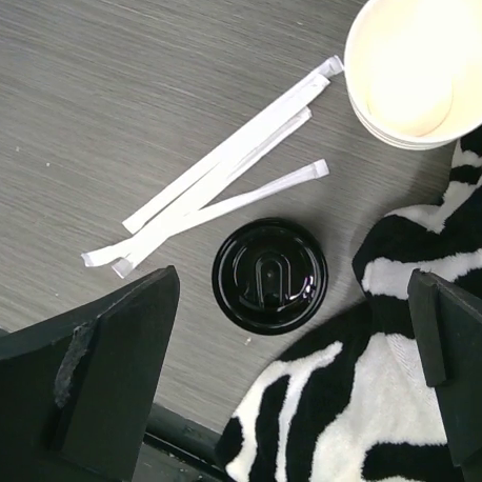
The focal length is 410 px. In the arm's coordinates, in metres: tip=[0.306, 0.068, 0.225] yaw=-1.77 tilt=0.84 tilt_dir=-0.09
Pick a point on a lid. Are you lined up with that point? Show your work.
Lid: pixel (270, 268)
Spot straight below the gripper: (328, 240)
Error right in the image: about -0.044 m
Error up in the image: about -0.021 m
Image right, in the arm's axes = (cos(yaw), sin(yaw)) = (cos(-1.77), sin(-1.77)) = (-0.198, -0.980)
Image up, in the arm's axes = (-sin(yaw), cos(yaw)) = (0.980, -0.198)
Move = error right * image right + error up * image up = -0.044 * (-0.198, -0.980) + (-0.021) * (0.980, -0.198) = (-0.012, 0.047) m
Target = tip + move = (0.306, 0.068) + (-0.012, 0.047) = (0.294, 0.115) m
Length of the move = sqrt((-0.012)^2 + 0.047^2) = 0.049 m
Lined up (within 0.02 m)? 0.049 >= 0.02, so no
